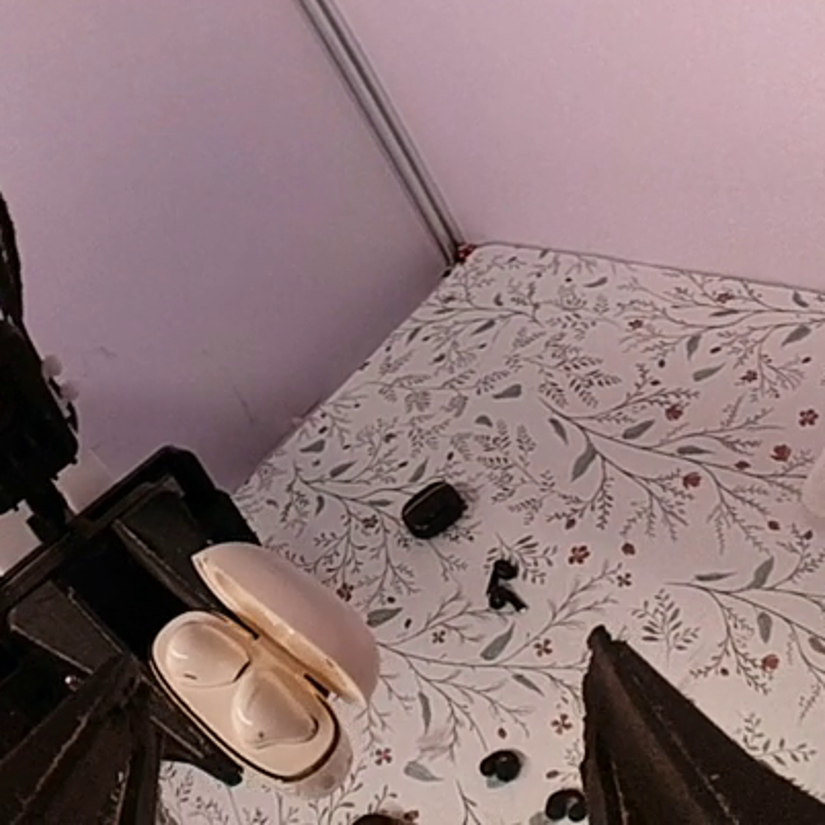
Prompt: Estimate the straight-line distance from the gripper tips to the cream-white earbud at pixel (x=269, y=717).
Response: 0.046 m.

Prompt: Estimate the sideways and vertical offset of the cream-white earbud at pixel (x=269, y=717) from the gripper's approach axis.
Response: Left 0.019 m and down 0.038 m.

